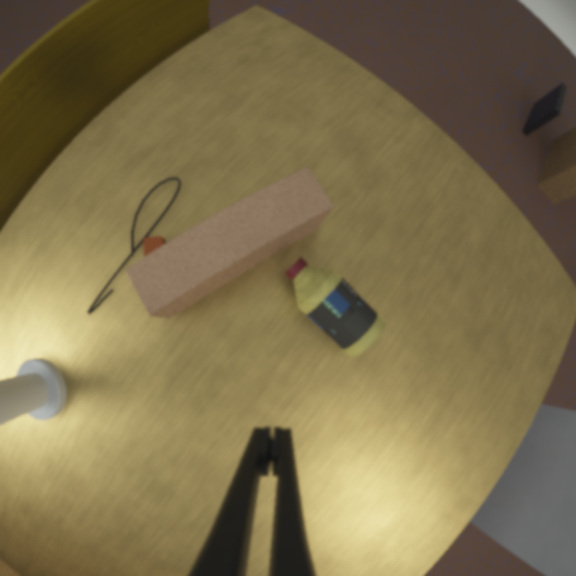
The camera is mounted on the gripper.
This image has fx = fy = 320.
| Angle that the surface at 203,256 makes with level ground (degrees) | 0 |
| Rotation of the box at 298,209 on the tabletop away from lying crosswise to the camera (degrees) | 32 |
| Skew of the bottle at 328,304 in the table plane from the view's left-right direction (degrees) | 44 |
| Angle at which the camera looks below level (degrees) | 80 |
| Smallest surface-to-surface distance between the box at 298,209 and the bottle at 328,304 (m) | 0.025 |
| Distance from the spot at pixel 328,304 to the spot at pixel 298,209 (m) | 0.114 |
